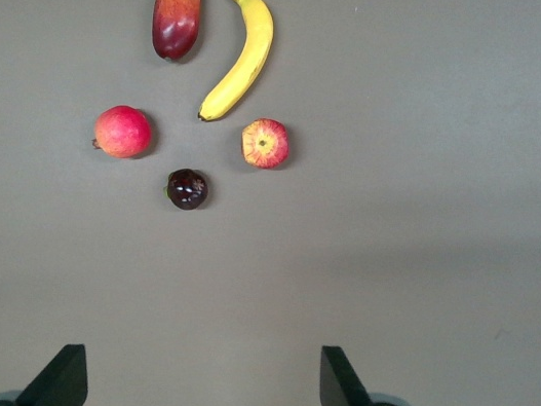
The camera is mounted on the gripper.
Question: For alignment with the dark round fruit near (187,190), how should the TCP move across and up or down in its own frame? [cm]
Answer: left: 4.9 centimeters; up: 6.3 centimeters

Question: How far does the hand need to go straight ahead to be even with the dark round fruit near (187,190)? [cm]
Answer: 41.7 centimeters

